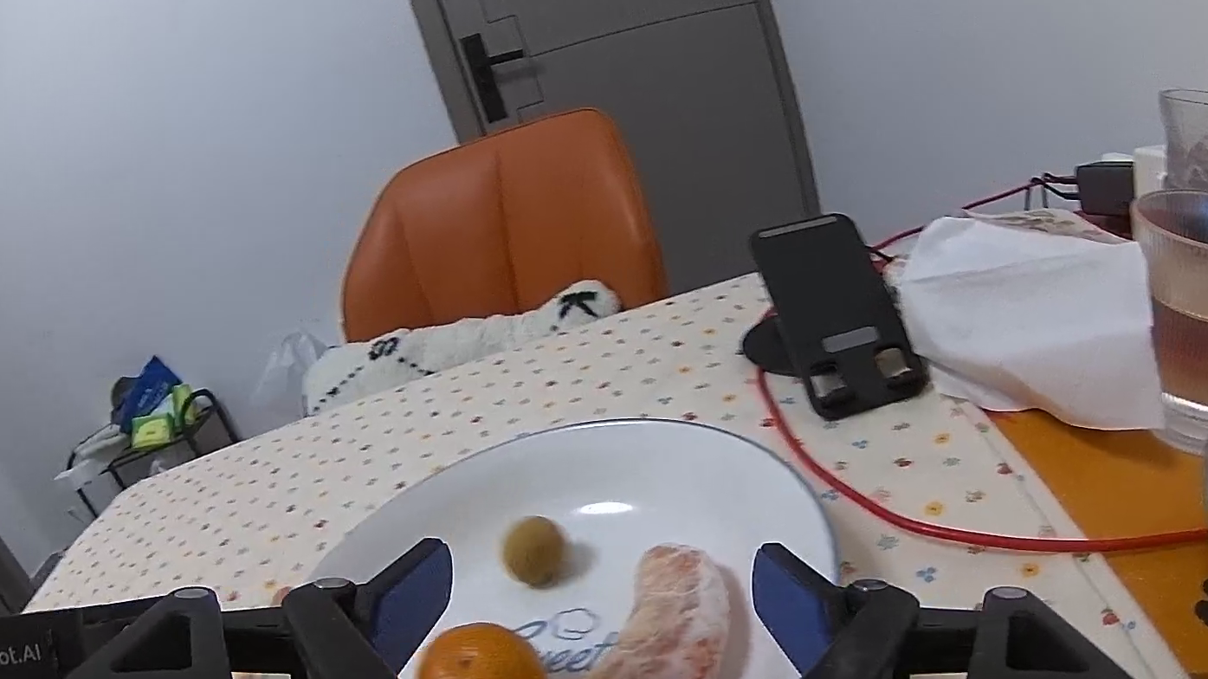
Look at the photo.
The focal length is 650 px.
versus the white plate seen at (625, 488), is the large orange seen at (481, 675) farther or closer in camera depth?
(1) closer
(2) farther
(1) closer
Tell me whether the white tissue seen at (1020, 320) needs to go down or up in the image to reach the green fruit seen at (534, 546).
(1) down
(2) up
(1) down
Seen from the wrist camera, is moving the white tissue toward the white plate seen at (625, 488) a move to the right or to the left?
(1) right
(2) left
(2) left
